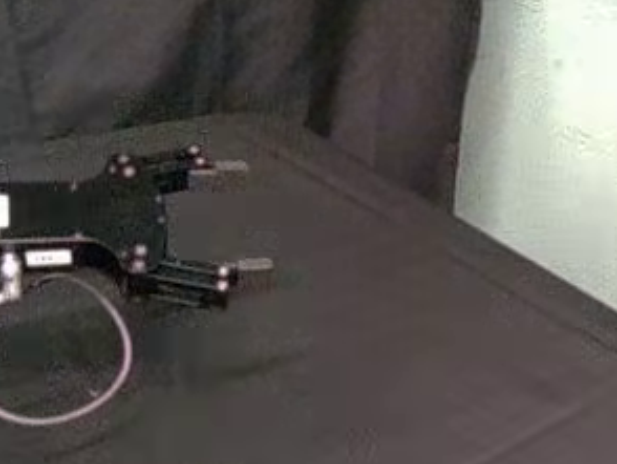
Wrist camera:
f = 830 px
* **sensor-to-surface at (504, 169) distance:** 108 centimetres
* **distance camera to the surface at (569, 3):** 92 centimetres
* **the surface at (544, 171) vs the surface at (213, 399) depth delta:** 50 centimetres
